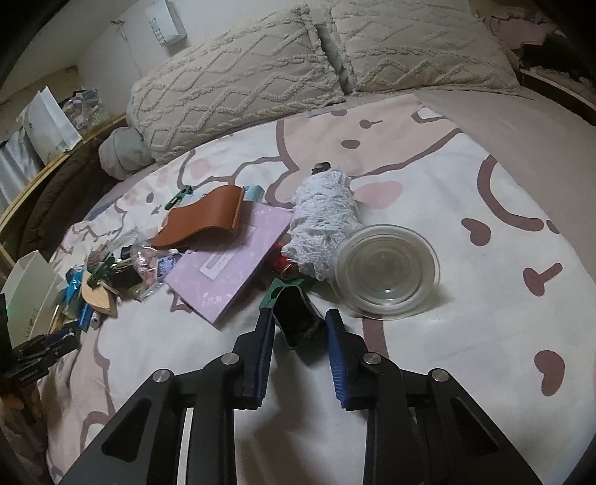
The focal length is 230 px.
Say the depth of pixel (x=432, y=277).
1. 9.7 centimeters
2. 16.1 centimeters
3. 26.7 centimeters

1.

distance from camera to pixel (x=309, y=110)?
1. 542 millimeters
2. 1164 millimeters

1.

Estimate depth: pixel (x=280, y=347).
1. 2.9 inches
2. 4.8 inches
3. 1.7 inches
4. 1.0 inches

2.

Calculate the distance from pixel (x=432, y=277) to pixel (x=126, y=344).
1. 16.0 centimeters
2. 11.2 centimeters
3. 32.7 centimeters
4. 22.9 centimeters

4.

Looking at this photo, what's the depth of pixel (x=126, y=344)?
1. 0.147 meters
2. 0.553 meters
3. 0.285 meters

1.

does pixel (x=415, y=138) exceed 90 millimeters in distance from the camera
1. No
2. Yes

2.

